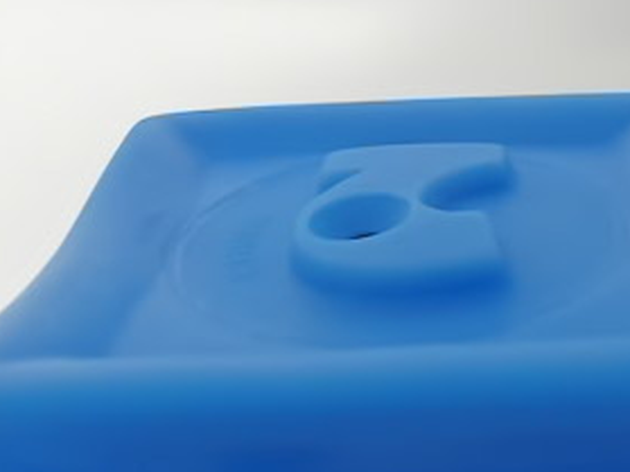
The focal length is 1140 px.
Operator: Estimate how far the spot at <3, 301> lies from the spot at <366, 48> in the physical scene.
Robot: 0.110 metres
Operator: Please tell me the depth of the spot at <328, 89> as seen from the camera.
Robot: 0.263 metres
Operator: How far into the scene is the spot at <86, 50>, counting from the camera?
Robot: 0.266 metres
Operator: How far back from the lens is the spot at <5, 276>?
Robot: 0.291 metres
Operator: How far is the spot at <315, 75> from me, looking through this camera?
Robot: 0.262 metres
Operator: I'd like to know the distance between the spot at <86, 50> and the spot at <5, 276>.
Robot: 0.062 metres
